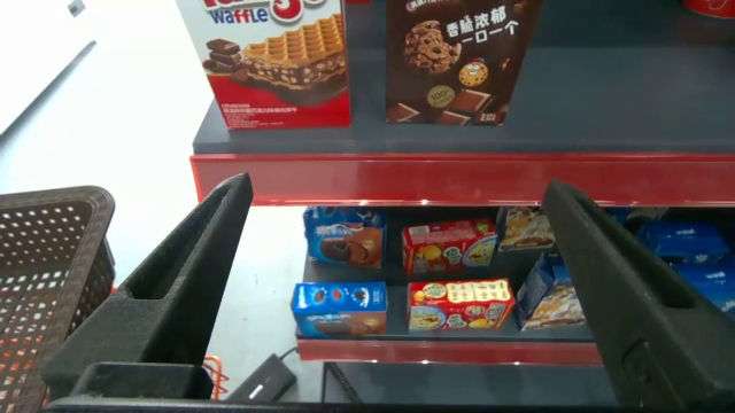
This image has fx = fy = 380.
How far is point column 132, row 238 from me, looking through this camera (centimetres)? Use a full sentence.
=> In camera coordinates, point column 132, row 238 has a depth of 151.4 cm.
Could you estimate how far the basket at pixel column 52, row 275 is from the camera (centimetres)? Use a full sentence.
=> From where the picture was taken, the basket at pixel column 52, row 275 is about 42.8 cm away.
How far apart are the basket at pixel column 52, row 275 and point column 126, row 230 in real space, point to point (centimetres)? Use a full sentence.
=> The distance from the basket at pixel column 52, row 275 to point column 126, row 230 is 127.9 cm.
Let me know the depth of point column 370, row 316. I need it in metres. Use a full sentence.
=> Point column 370, row 316 has a depth from the camera of 0.569 m.
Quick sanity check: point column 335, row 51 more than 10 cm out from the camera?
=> yes
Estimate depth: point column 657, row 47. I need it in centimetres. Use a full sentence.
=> From the viewpoint of this photo, point column 657, row 47 is 35.9 cm away.
